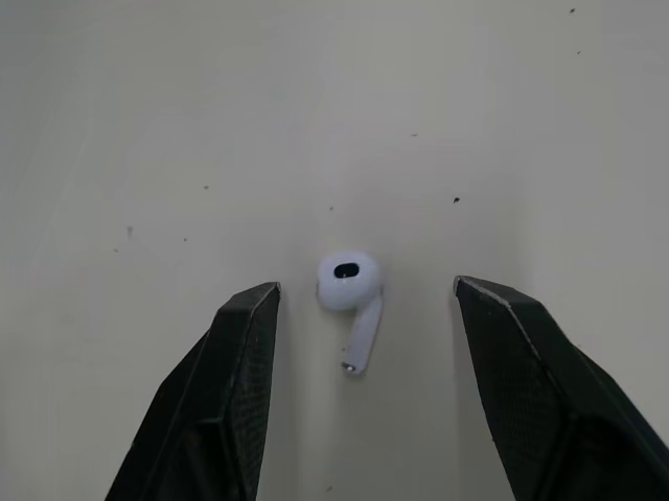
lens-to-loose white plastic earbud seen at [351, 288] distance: 10cm
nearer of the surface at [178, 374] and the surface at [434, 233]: The surface at [178, 374]
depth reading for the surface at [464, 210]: 11cm
